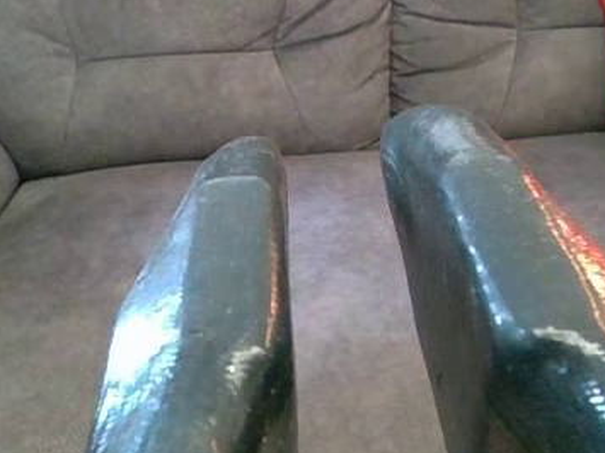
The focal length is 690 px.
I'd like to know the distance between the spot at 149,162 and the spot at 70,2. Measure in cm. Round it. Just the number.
19
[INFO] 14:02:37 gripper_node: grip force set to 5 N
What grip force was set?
5 N
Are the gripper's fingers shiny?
Yes, the fingers have a glossy surface that reflects light.
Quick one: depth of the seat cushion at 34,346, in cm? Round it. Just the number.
49
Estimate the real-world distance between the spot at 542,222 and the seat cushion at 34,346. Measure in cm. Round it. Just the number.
48
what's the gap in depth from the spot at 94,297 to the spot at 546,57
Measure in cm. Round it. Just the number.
27
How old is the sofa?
I can't tell the sofa's age from a photo.
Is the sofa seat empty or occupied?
The part of the seat in view is empty.
